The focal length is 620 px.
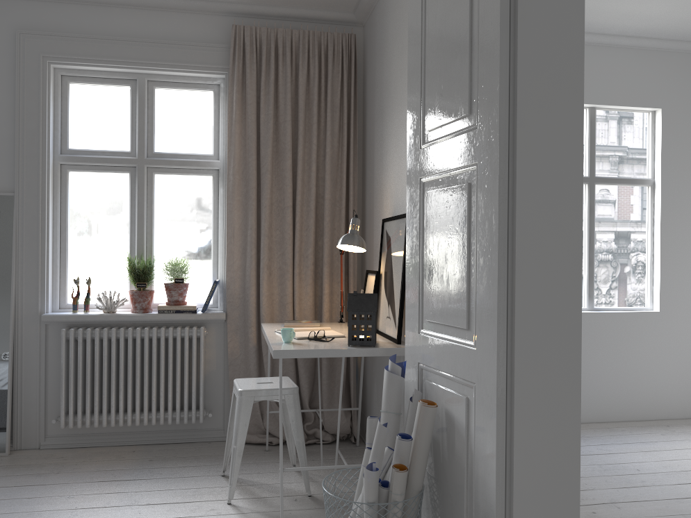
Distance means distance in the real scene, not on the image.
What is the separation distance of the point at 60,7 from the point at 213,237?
1682 mm

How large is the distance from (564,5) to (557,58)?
0.17m

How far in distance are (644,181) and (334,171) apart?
7.84 ft

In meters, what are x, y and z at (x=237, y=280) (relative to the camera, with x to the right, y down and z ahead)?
(-0.68, 0.13, 3.90)

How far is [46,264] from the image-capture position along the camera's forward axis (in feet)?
12.4

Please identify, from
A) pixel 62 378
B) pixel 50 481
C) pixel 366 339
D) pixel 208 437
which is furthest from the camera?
pixel 208 437

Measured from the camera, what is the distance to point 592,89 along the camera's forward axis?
4.44 meters

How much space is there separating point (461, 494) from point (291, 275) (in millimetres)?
2087

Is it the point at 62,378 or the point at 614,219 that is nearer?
the point at 62,378

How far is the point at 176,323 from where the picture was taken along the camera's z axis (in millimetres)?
3920

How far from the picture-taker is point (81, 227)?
3.93m

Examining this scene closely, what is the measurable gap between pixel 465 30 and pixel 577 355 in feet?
3.71

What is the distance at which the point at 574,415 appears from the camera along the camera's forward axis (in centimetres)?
193

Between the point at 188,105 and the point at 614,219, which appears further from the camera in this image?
the point at 614,219

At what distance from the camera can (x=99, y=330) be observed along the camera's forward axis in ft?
12.2

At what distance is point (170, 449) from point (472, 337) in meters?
2.44

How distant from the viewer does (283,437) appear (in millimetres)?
3825

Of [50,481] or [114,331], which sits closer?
[50,481]

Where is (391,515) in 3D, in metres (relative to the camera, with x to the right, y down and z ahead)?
(0.16, 0.88, 2.10)

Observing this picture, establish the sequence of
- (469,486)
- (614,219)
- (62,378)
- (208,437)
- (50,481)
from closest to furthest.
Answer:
(469,486) < (50,481) < (62,378) < (208,437) < (614,219)

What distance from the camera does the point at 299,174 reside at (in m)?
3.93

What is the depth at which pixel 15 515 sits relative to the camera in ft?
9.14

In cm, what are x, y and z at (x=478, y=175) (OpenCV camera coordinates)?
(43, -27, 199)
